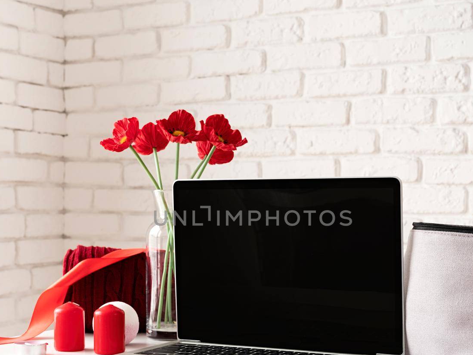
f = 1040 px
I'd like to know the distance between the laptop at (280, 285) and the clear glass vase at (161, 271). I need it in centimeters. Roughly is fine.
My estimate is 20 centimeters.
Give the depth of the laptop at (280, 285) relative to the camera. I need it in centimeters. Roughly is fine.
It's about 132 centimeters away.
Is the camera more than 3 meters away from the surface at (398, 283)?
No
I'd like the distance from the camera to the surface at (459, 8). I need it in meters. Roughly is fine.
Roughly 1.91 meters from the viewpoint.
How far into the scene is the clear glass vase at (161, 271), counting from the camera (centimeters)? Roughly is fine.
Somewhere near 145 centimeters.
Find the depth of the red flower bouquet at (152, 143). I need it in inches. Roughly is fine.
About 56 inches from the camera.
